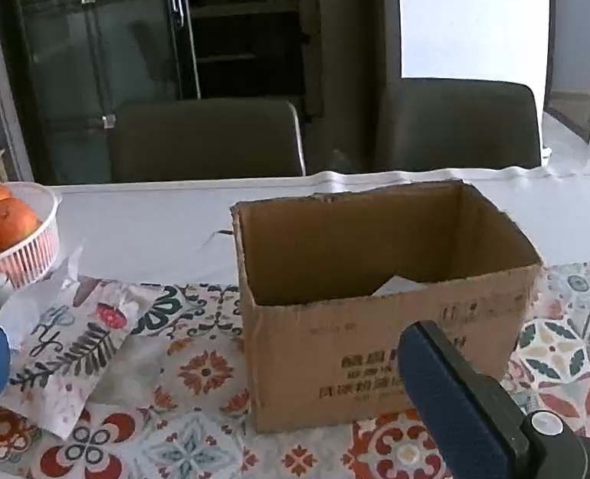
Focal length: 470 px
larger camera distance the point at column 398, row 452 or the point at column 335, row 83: the point at column 335, row 83
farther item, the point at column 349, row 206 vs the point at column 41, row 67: the point at column 41, row 67
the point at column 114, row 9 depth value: 146 cm
